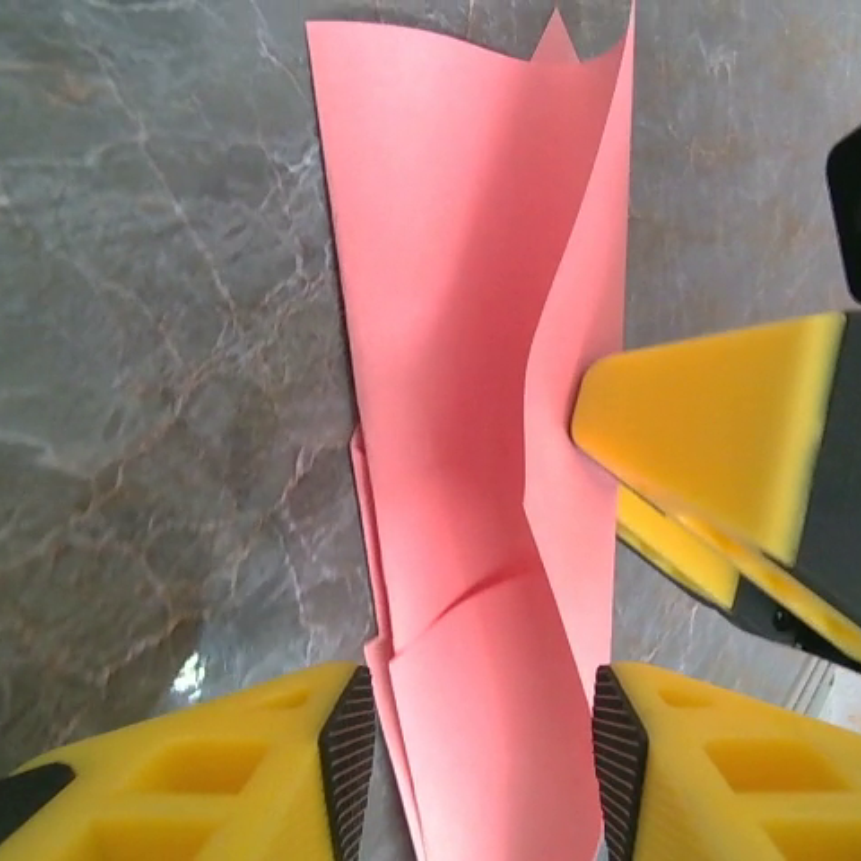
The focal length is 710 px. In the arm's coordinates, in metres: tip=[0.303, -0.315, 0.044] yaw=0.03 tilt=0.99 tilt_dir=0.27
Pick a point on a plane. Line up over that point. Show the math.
Plane: pixel (465, 449)
Going straight down, the gripper lands at: (316, 626)
Gap right in the image ≈ 0.036 m
Gap up in the image ≈ 0.021 m
Image right, in the arm's axes = (cos(yaw), sin(yaw)) = (cos(0.03), sin(0.03)) = (1.000, 0.030)
Image up, in the arm's axes = (-sin(yaw), cos(yaw)) = (-0.030, 1.000)
Move = gap right × image right + gap up × image up = 0.036 × (1.000, 0.030) + 0.021 × (-0.030, 1.000) = (0.035, 0.022) m
Target = tip + move = (0.303, -0.315) + (0.035, 0.022) = (0.338, -0.293) m
Distance to move = √(0.035² + 0.022²) = 0.041 m
Lined up to begin with (within 0.02 m)? 0.041 ≥ 0.02, so no
